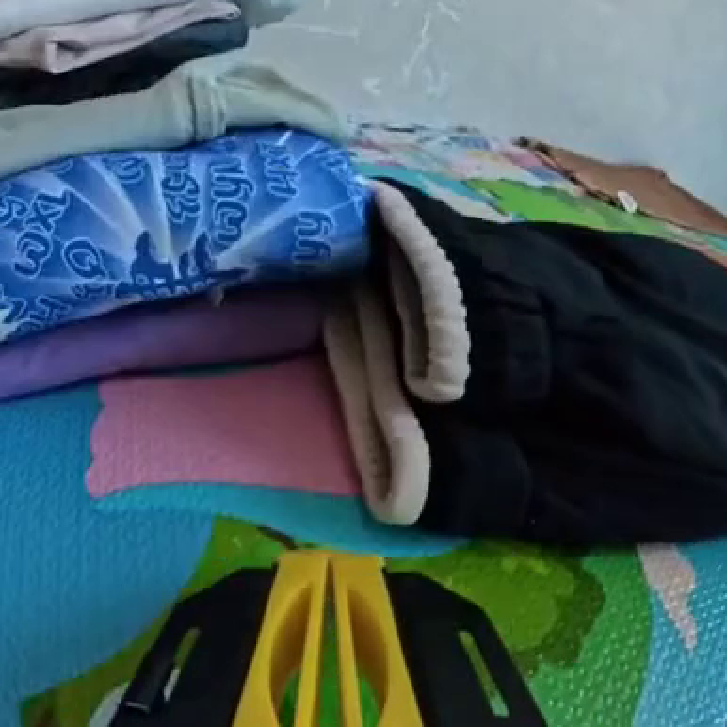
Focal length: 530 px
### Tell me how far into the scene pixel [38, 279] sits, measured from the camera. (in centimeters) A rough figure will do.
21 centimeters

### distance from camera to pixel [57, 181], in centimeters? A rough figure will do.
22 centimeters

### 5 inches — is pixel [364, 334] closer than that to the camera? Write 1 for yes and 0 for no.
0

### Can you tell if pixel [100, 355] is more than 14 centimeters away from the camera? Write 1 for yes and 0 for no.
1

